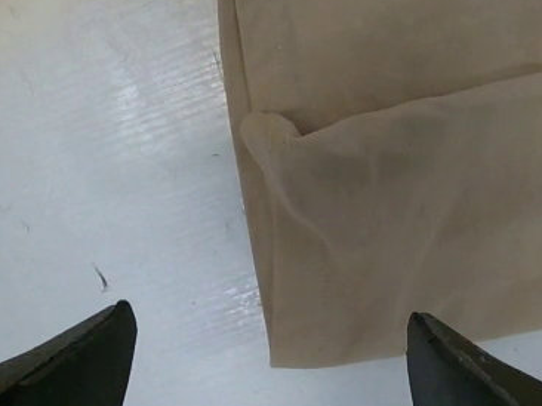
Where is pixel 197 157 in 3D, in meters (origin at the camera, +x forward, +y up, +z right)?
(0.251, 0.019, -0.031)

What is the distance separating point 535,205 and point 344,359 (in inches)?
4.10

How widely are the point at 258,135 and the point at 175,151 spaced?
48mm

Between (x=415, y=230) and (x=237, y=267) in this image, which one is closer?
(x=415, y=230)

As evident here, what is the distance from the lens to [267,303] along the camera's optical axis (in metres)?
0.259

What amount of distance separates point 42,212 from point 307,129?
0.401ft

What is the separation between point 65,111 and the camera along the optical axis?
9.85 inches

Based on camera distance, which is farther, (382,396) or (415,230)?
(382,396)

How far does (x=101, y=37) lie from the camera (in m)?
0.244

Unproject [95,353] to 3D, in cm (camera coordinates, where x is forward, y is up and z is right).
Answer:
(12.0, -3.2, -3.7)

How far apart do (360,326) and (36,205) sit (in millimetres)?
152

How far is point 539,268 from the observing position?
245 millimetres

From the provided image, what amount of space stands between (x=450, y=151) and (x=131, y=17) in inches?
5.52

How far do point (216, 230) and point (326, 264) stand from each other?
5.1cm

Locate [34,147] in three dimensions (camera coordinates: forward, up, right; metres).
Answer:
(0.254, 0.023, -0.101)

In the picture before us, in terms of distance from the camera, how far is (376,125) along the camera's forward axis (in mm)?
220

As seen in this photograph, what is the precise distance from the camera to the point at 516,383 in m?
0.092

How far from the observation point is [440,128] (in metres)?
0.231

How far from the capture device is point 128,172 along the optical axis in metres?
0.254

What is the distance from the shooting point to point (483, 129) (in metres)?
0.237
